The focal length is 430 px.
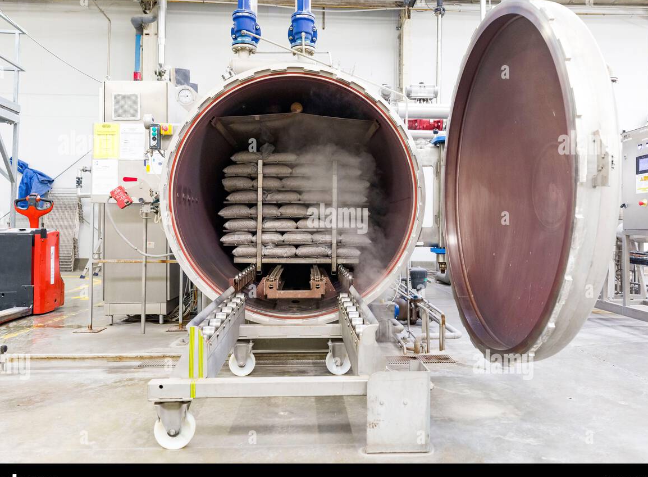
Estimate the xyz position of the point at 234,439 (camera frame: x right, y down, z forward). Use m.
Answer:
(-0.32, 0.73, 1.57)

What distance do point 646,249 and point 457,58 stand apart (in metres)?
4.59

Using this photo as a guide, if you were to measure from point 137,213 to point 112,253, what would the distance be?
383 millimetres

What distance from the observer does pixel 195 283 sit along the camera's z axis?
2.17m

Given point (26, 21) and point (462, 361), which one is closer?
point (462, 361)

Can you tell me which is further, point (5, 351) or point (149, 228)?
point (149, 228)

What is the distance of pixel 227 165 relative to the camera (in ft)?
11.0

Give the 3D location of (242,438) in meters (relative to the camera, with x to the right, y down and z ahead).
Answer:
(-0.30, 0.73, 1.57)

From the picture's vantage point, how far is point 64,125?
7.56 metres

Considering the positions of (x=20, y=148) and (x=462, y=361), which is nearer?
(x=462, y=361)

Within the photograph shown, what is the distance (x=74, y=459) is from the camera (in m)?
1.43

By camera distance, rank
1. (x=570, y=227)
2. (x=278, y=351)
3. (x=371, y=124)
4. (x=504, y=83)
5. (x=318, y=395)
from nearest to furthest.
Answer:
(x=570, y=227) → (x=318, y=395) → (x=504, y=83) → (x=278, y=351) → (x=371, y=124)

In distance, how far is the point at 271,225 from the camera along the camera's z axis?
279 centimetres

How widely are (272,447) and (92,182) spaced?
2658 mm

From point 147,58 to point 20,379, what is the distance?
6365 mm

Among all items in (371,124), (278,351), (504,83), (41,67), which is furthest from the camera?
(41,67)

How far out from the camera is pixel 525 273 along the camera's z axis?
1.56 metres

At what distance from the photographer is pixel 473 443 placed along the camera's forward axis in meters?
1.52

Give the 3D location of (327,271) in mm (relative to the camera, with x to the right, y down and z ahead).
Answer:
(28, 234, 3085)

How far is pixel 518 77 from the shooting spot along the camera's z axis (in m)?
1.67

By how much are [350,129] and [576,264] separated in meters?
2.10

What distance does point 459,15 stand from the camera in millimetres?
7508

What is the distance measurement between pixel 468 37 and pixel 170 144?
7.08m
